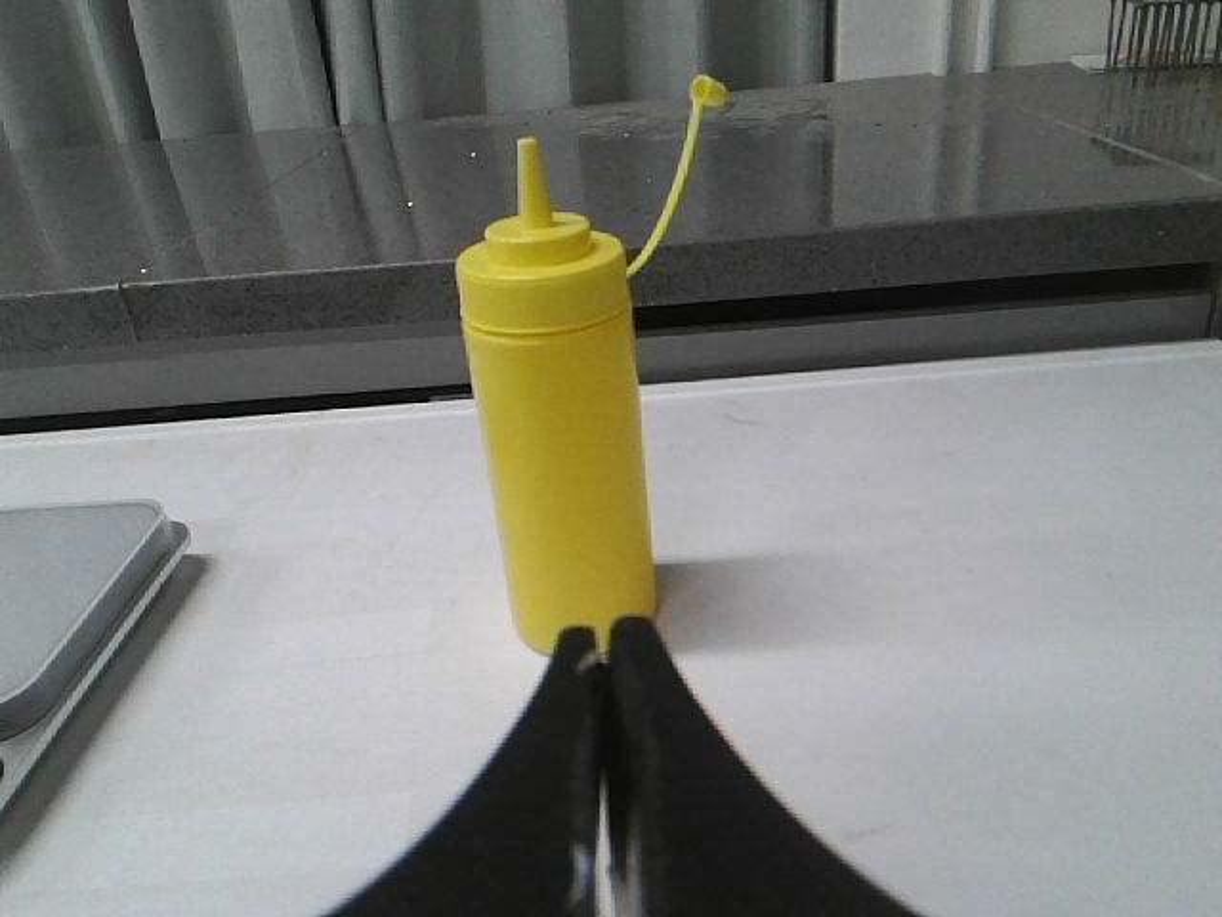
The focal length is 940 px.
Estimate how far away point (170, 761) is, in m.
0.361
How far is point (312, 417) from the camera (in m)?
0.635
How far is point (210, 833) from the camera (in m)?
0.330
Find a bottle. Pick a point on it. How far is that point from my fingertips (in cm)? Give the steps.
Where the fingertips would meet: pixel (628, 694), depth ≈ 11.7 cm
Bottle: pixel (548, 335), depth ≈ 32.8 cm
Forward = object depth − fingertip depth = 32.8 − 11.7 = 21.1 cm
Right of the fingertips ≈ -2.2 cm
Down from the fingertips ≈ -6.7 cm
Straight-line distance = √(forward² + right² + down²) = √(21.1² + (-2.2)² + (-6.7)²) = 22.2 cm
